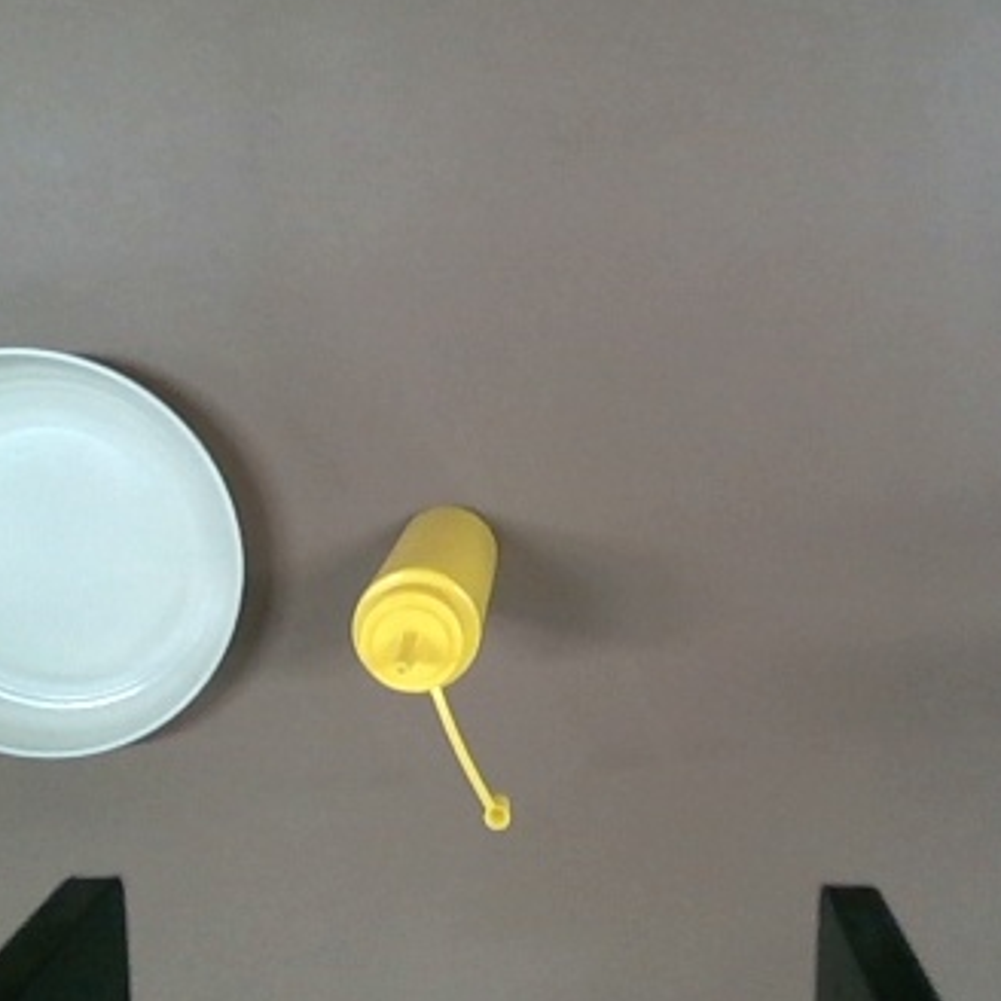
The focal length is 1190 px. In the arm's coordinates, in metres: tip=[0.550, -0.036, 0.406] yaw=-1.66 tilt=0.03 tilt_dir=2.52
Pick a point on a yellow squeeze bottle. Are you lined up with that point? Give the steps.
Yellow squeeze bottle: at (419, 611)
Where the gripper would land: (544, 481)
Offset right in the picture ≈ -0.043 m
Offset up in the picture ≈ -0.026 m
Picture right, in the arm's axes = (cos(yaw), sin(yaw)) = (cos(-1.66), sin(-1.66)) = (-0.089, -0.996)
Picture up, in the arm's axes = (-sin(yaw), cos(yaw)) = (0.996, -0.089)
Move = offset right · picture right + offset up · picture up = -0.043 · (-0.089, -0.996) + (-0.026) · (0.996, -0.089) = (-0.022, 0.045) m
New position = tip + move = (0.550, -0.036) + (-0.022, 0.045) = (0.528, 0.009) m
Length of the move = √((-0.022)² + 0.045²) = 0.050 m
Lined up (within 0.02 m)? 0.050 ≥ 0.02, so no
